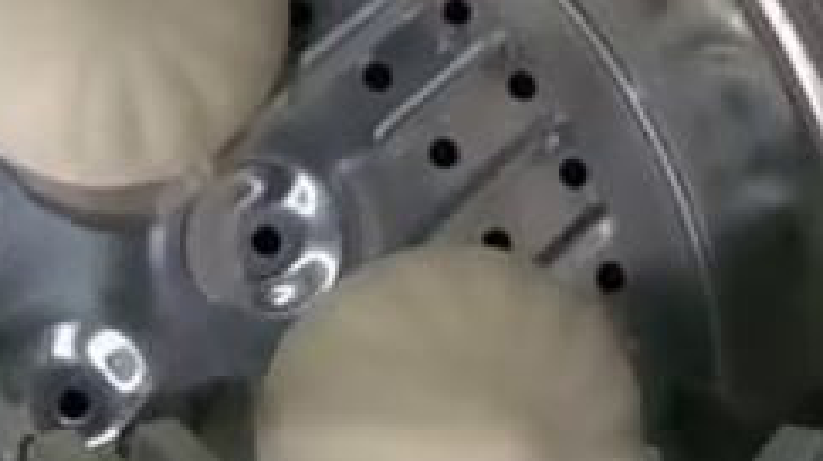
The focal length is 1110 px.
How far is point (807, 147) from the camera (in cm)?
19.3
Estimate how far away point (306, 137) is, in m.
0.247
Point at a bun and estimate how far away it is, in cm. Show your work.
Pixel: (448, 381)
Edges: (269, 374), (635, 374)
Size in the image = 635 - 269 = 366 px
Actual size ≈ 6.8 cm
Depth = focal length · actual size / size in the image = 1110 · 6.8 / 366 = 20.6 cm
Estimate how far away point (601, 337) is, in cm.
20.8
